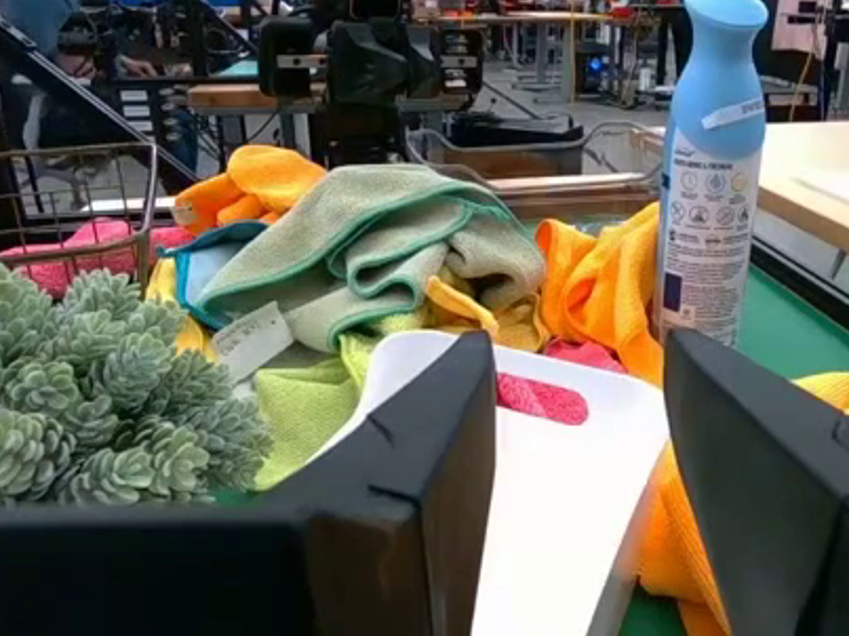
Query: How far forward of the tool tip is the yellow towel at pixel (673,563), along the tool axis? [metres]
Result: ~0.121 metres
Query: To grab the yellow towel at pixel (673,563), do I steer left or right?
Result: right
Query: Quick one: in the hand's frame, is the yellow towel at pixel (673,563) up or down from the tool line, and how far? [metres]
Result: down: 0.159 metres
